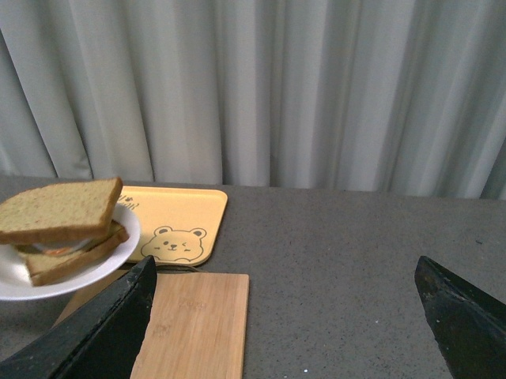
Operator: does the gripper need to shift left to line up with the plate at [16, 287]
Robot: yes
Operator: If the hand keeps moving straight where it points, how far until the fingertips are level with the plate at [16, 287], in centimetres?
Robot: Still 17.7 centimetres.
